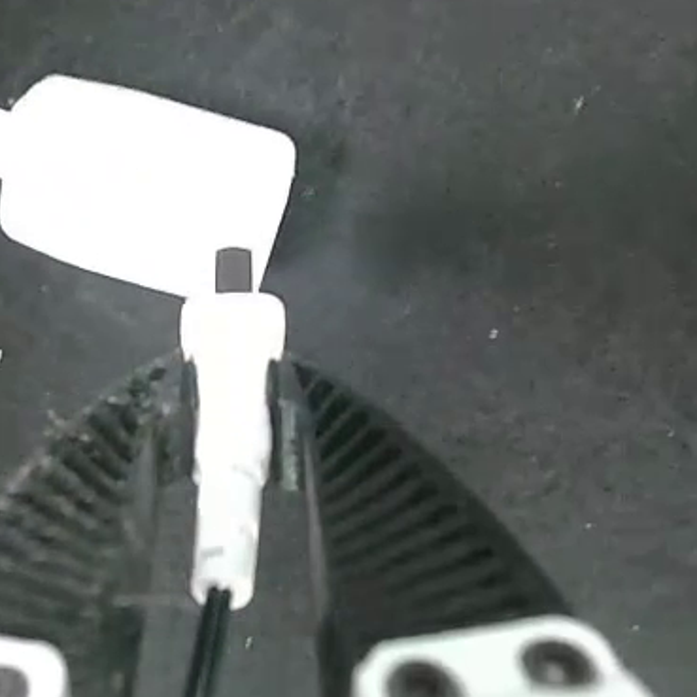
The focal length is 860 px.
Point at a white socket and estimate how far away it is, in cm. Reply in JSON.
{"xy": [136, 182], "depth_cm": 14.8}
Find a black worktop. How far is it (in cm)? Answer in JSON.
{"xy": [592, 48], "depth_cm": 15.1}
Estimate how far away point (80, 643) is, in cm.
8.0
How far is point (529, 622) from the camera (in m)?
0.08
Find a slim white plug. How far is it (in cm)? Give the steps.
Position in the image: (231, 424)
Edge pixels: (232, 293), (232, 605)
Size in pixels = 605 - 293 = 312 px
Real size ≈ 4.4 cm
Distance = focal length * real size / size in pixels = 860 * 4.4 / 312 = 12.1 cm
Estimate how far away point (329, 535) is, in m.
0.10
